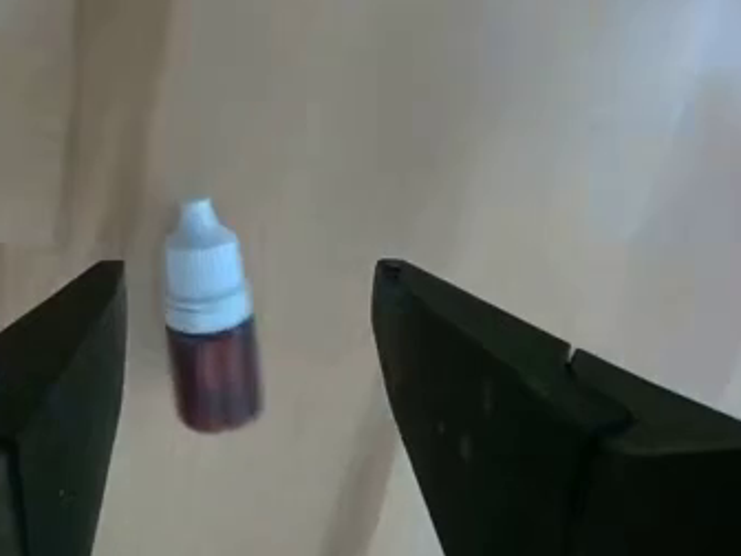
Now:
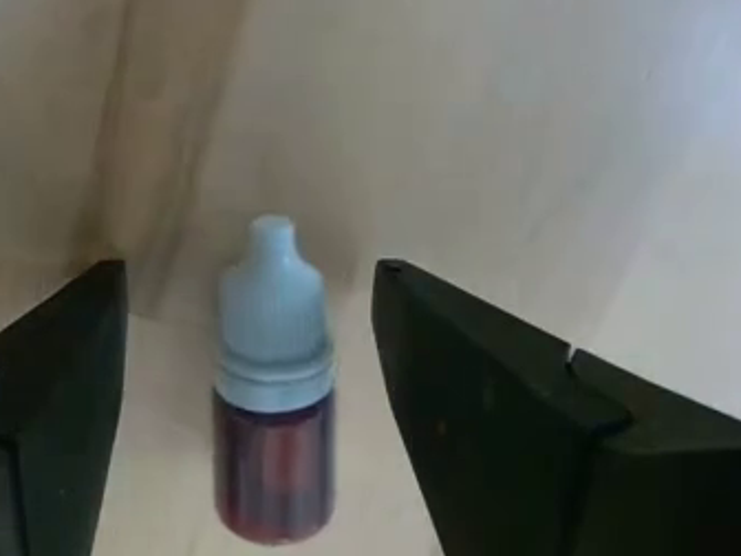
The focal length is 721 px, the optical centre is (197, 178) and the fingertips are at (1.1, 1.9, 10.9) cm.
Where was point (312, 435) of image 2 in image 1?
[235, 341]
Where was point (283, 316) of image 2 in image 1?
[212, 266]
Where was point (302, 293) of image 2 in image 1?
[219, 243]
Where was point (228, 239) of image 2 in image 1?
[166, 213]
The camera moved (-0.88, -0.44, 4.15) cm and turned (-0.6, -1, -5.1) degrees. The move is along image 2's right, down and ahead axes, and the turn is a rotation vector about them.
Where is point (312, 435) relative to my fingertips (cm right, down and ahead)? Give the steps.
Same point in image 1: (235, 341)
Lens distortion: small
Corrected for the turn = (235, 341) rotated by (0.6, 1, 5.1) degrees = (233, 337)
Disparity in y = 337 - 435 = -98 px
Pixels from centre = 337 - 178 = 159 px
Depth = (focal length * move down - pixels from centre * move ahead) / disparity = (721 * (-0.44) - 159 * 4.15) / (-98) = (-317.24 - 659.85) / (-98) = -977.09 / (-98) = 10.0 cm
Right of the camera = (x - centre x) * depth / focal length = (312 - 197) * 10.0 / 721 = 1.6 cm
Down from the camera = (y - centre y) * depth / focal length = (435 - 178) * 10.0 / 721 = 3.6 cm
Offset = (right, down, depth) - fingertips = (1.6, 3.6, 10.0) - (1.1, 1.9, 10.9) = (0.5, 1.7, -0.9) cm
Between the fingers? maybe
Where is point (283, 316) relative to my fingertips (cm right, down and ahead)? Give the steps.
Same point in image 1: (212, 266)
Lens distortion: small
Corrected for the turn = (212, 266) rotated by (0.6, 1, 5.1) degrees = (217, 260)
Disparity in x = 217 - 283 = -66 px
Pixels from centre = 217 - 197 = 20 px
Depth = (focal length * move right - pixels from centre * move ahead) / disparity = (721 * (-0.88) - 20 * 4.15) / (-66) = (-634.48 - 83) / (-66) = -717.48 / (-66) = 10.9 cm
Right of the camera = (x - centre x) * depth / focal length = (283 - 197) * 10.9 / 721 = 1.3 cm
Down from the camera = (y - centre y) * depth / focal length = (316 - 178) * 10.9 / 721 = 2.1 cm
Offset = (right, down, depth) - fingertips = (1.3, 2.1, 10.9) - (1.1, 1.9, 10.9) = (0.2, 0.2, 0.0) cm
Between the fingers? yes
